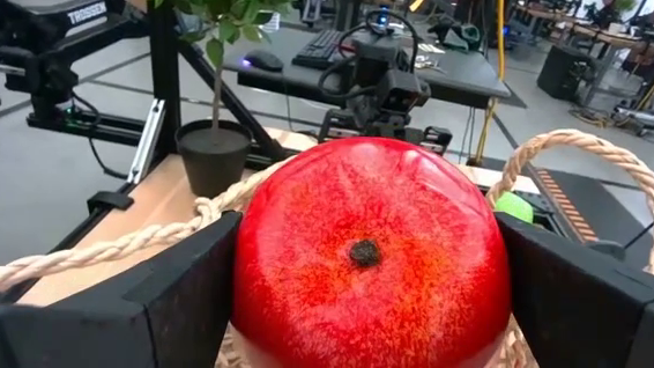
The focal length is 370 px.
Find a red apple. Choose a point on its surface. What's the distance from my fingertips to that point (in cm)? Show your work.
Where the fingertips would meet: at (372, 225), depth ≈ 10.9 cm
Red apple: at (373, 282), depth ≈ 7.9 cm
Forward = object depth - fingertip depth = 7.9 - 10.9 = -3.0 cm
Right of the fingertips ≈ -0.3 cm
Down from the fingertips ≈ 0.7 cm
Distance = √(forward² + right² + down²) = √((-3.0)² + (-0.3)² + 0.7²) = 3.1 cm
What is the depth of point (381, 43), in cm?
51.4
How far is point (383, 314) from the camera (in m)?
0.076
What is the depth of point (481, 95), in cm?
93.7
